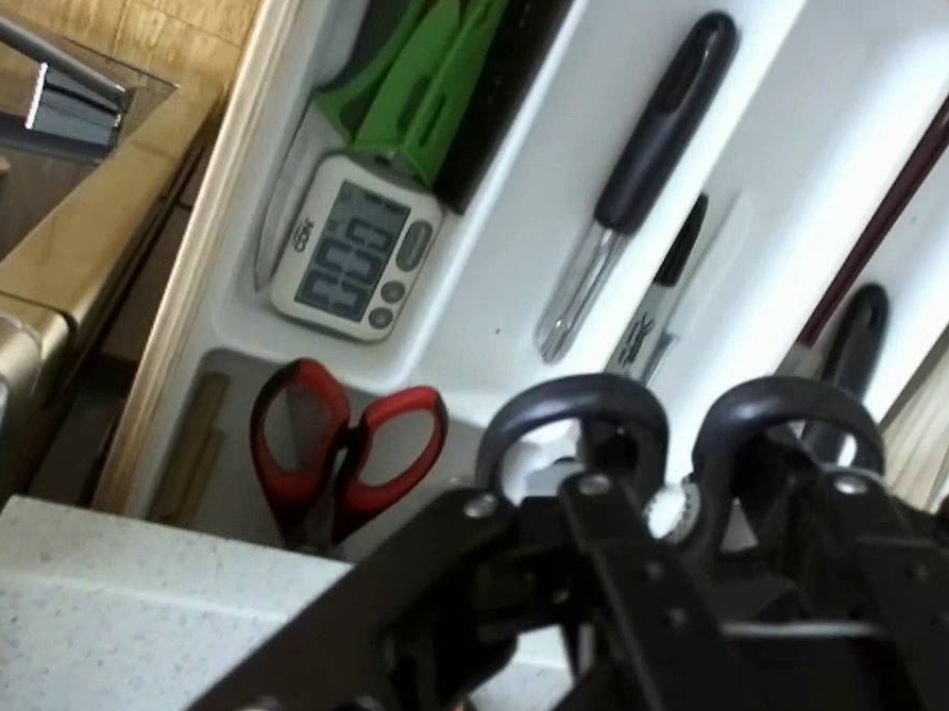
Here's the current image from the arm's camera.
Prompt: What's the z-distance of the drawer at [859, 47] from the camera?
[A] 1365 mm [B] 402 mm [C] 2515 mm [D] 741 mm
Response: B

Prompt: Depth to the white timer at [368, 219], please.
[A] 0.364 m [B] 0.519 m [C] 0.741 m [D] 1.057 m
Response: A

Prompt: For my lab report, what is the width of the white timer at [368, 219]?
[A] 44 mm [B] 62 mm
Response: B

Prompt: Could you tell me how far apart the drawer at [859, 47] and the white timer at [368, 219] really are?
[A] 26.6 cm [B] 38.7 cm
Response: A

